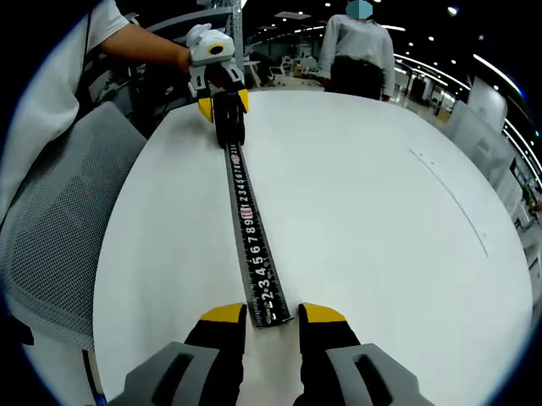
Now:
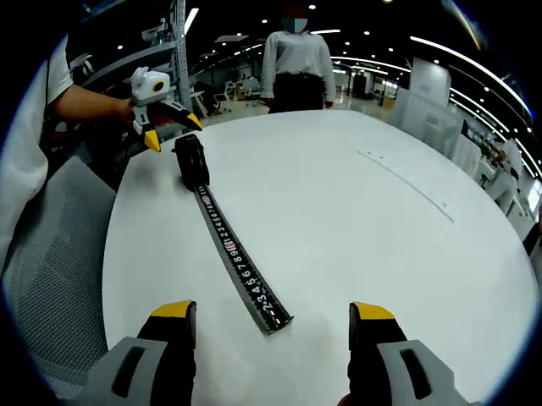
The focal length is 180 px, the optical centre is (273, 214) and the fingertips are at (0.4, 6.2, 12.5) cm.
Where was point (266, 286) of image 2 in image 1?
[273, 270]
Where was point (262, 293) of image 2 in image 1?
[266, 277]
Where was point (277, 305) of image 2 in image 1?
[279, 298]
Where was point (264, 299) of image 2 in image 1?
[266, 286]
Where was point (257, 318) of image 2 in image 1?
[252, 306]
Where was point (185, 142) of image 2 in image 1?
[225, 97]
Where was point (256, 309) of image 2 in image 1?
[252, 296]
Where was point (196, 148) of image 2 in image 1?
[236, 104]
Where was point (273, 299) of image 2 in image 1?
[276, 288]
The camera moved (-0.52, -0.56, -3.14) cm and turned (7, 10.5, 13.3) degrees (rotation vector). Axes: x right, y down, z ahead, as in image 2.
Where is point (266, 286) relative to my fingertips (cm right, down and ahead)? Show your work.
Match in image 1: (273, 270)
Lens distortion: too large to triangulate
Depth by eye ≈ 15.9 cm
Right of the camera ≈ -0.6 cm
Down from the camera ≈ 6.8 cm
Offset = (right, down, depth) − fingertips = (-0.6, 6.8, 15.9) − (0.4, 6.2, 12.5) = (-1.0, 0.6, 3.4) cm
Would closing now pinch that exact spot? no
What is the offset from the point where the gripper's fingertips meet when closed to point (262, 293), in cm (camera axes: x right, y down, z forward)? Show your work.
Match in image 1: (266, 277)
Lens distortion: too large to triangulate
Depth by eye ≈ 15.4 cm
Right of the camera ≈ -1.0 cm
Down from the camera ≈ 7.3 cm
Offset = (right, down, depth) − fingertips = (-1.0, 7.3, 15.4) − (0.4, 6.2, 12.5) = (-1.4, 1.1, 2.9) cm
Would closing now pinch that exact spot? no
